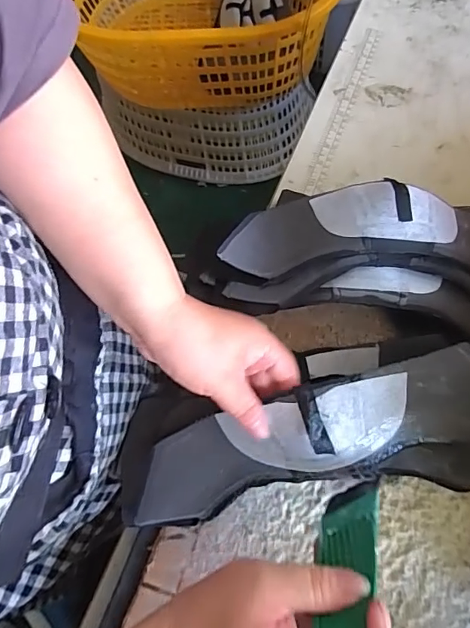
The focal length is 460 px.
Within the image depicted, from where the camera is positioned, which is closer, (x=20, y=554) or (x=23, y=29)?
(x=23, y=29)

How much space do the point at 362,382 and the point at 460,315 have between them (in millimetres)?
123

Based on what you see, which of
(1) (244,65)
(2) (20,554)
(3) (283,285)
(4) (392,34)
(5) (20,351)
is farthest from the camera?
(1) (244,65)

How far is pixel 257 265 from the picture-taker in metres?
0.42

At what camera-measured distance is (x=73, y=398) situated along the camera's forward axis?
0.35 m

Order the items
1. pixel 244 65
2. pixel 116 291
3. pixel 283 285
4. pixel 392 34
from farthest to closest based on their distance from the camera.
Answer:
pixel 244 65 → pixel 392 34 → pixel 283 285 → pixel 116 291

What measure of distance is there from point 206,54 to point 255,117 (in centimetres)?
31.8

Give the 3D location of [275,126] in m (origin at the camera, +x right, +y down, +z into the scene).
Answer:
(0.109, -0.502, 1.122)

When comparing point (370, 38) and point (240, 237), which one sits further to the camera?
point (370, 38)

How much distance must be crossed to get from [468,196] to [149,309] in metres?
0.39

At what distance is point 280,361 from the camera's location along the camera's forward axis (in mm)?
363

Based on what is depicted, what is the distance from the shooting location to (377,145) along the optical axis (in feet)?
1.66

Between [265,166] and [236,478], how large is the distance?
1001 millimetres

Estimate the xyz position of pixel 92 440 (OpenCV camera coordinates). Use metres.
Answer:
(-0.092, 0.078, 0.362)

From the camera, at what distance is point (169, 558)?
0.43 meters

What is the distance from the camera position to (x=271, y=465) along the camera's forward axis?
0.40 m

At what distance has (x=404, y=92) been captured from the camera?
0.52 meters

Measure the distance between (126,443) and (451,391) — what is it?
0.906 ft

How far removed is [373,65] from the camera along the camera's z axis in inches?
20.98

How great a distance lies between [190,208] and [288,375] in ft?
3.51

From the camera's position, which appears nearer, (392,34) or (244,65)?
(392,34)

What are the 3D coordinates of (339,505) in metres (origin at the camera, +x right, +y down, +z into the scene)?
(0.081, 0.132, 0.356)

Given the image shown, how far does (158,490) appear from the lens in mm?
423
